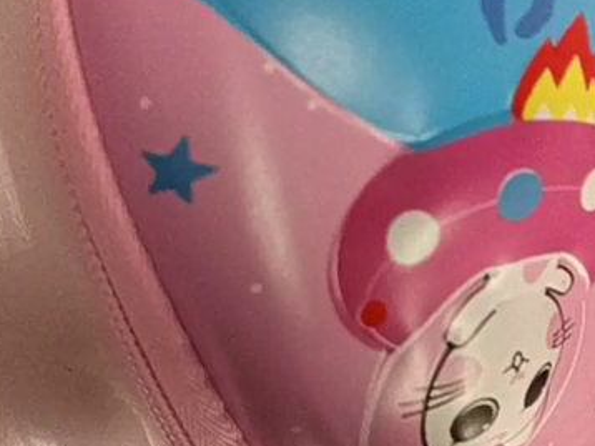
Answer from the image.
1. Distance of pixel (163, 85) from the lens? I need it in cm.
5.2
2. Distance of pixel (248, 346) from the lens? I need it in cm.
6.1
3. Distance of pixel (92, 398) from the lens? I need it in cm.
9.2
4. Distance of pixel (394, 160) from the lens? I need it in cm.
6.0
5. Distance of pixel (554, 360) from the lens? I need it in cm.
8.2
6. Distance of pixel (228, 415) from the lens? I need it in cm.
6.4
